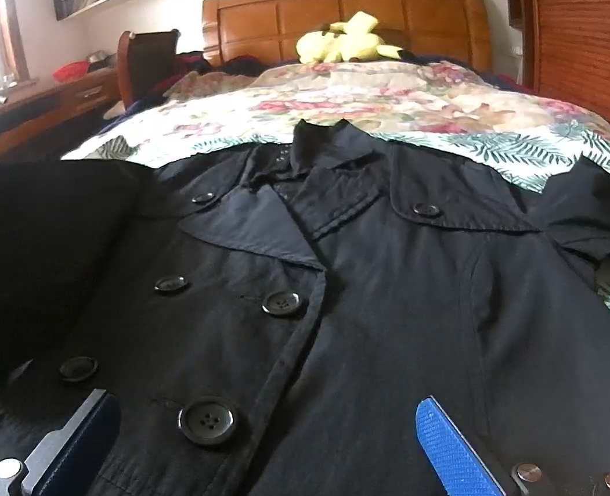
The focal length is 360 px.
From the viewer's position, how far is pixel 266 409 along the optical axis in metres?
0.136

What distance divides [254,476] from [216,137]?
59.8cm

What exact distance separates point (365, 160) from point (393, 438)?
0.314 metres

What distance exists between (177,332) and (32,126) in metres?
1.512

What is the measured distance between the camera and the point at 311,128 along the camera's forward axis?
0.486 m

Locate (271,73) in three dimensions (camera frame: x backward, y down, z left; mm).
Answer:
(-1398, -750, 125)

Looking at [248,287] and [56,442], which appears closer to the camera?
[56,442]

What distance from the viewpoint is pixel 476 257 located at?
229 millimetres

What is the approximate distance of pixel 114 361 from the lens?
167mm

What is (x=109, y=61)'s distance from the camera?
1.764 m

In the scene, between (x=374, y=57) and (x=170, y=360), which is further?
(x=374, y=57)

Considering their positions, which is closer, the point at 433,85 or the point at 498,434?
the point at 498,434

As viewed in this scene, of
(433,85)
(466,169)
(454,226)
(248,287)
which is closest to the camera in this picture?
(248,287)

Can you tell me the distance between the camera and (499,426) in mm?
121

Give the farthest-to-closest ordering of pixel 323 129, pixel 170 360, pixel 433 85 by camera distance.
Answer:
pixel 433 85, pixel 323 129, pixel 170 360

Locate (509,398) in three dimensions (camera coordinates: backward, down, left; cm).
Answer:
(-13.3, 6.4, -9.6)

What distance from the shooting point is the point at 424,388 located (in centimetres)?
14.2

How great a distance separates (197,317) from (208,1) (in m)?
1.990

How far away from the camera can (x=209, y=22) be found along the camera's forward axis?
62.88 inches

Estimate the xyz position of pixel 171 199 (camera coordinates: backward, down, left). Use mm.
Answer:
(-366, -55, 143)

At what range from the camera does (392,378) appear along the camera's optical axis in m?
0.150

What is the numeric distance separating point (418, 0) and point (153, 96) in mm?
1320

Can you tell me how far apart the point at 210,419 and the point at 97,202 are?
9.25 inches
